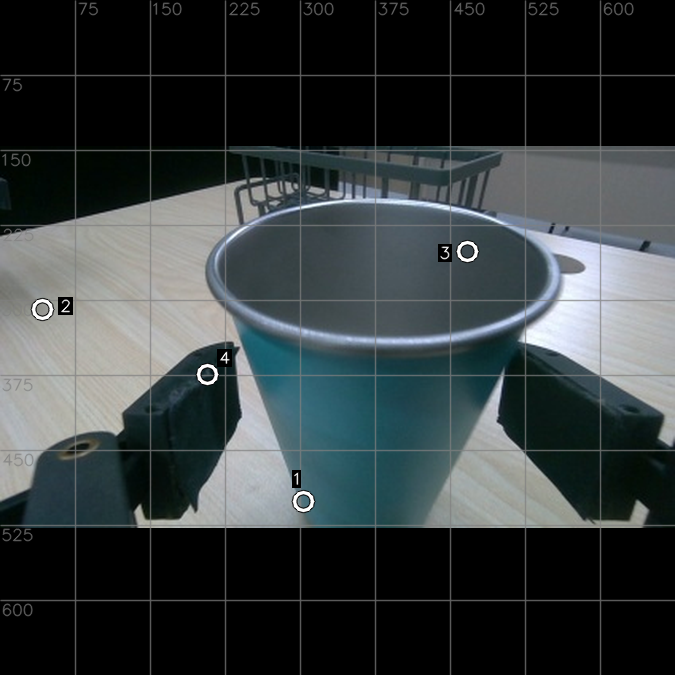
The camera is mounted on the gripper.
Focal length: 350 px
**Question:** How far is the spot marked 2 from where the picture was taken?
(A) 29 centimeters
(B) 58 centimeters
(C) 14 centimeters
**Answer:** (A) 29 centimeters

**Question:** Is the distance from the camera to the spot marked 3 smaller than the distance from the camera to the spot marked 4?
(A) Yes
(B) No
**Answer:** (B) No

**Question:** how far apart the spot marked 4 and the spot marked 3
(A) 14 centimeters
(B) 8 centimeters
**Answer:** (B) 8 centimeters

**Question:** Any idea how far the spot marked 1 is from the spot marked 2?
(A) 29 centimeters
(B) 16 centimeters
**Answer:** (A) 29 centimeters

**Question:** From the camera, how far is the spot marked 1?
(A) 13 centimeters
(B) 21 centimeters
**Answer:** (A) 13 centimeters

